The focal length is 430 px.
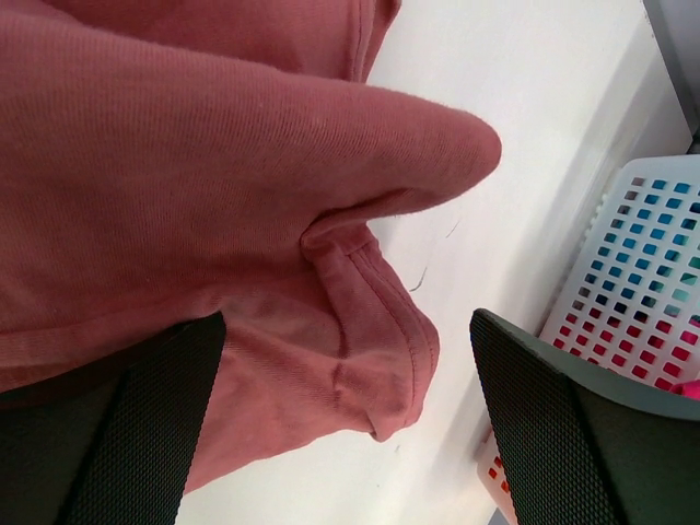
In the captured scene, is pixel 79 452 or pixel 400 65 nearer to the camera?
pixel 79 452

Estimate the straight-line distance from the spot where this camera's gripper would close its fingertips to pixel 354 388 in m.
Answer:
0.034

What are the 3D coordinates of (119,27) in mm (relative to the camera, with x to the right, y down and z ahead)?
(-55, -56, 101)

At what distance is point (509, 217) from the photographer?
25.2 centimetres

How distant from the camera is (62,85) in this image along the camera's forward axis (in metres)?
0.074

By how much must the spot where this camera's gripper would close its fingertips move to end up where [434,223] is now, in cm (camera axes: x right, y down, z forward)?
(4.4, -3.7, 6.2)

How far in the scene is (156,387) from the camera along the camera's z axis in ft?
0.324

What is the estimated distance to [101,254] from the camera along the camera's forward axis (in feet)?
0.349

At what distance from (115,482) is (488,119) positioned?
203mm

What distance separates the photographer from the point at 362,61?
0.135 metres

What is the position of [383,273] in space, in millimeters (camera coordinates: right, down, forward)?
(11, 4, 150)

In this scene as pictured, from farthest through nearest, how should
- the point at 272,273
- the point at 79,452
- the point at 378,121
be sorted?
1. the point at 272,273
2. the point at 378,121
3. the point at 79,452

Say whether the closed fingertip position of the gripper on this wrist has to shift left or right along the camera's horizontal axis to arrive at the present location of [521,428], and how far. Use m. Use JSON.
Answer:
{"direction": "right", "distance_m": 0.044}

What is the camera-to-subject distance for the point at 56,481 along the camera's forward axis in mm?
67

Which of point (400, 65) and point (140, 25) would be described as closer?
point (140, 25)

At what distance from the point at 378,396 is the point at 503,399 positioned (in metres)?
0.060

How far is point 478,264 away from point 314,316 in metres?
0.141

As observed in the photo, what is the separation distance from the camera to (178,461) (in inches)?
4.38

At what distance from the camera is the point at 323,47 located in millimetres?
124

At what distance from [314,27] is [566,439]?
11.9cm

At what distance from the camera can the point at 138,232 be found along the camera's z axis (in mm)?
106

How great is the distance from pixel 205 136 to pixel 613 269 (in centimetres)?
29.2

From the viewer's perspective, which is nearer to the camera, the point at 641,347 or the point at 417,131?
the point at 417,131

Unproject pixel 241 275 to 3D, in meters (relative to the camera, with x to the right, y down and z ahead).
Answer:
(-0.033, 0.004, 0.130)

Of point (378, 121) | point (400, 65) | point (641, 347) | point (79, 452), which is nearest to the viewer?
point (79, 452)

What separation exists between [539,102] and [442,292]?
0.378 feet

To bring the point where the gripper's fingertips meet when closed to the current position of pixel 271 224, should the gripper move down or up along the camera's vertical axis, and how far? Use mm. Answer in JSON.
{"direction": "up", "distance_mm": 29}
